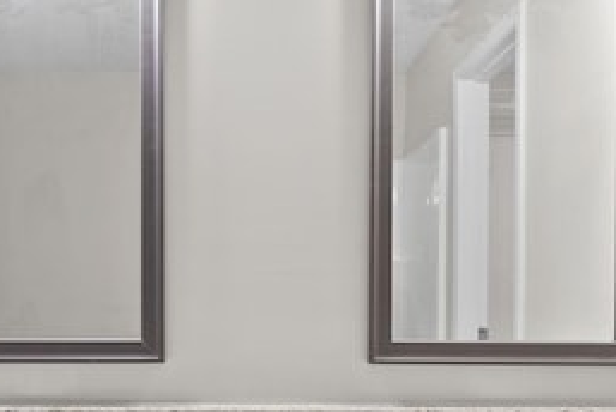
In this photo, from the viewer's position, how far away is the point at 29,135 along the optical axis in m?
1.47

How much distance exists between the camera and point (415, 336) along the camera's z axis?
1475mm

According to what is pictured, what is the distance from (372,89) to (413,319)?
449 millimetres

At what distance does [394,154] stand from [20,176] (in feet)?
2.36

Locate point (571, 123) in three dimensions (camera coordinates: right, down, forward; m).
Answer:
(0.50, -0.15, 1.51)

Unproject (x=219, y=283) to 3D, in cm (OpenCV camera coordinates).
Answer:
(-17, 15, 148)

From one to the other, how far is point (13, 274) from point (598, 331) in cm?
113

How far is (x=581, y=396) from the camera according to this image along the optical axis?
4.88 ft

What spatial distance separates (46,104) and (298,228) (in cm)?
54

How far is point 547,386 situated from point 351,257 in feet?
1.49

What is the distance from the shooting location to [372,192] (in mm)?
1482

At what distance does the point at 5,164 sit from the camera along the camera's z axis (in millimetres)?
1465

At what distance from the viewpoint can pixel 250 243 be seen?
1.49 metres

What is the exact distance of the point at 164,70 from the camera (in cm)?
150

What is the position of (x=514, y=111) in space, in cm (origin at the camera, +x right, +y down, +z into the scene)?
(39, -18, 149)

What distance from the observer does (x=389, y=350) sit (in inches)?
57.9

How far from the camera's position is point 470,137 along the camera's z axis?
58.4 inches

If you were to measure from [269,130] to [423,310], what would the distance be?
1.50ft
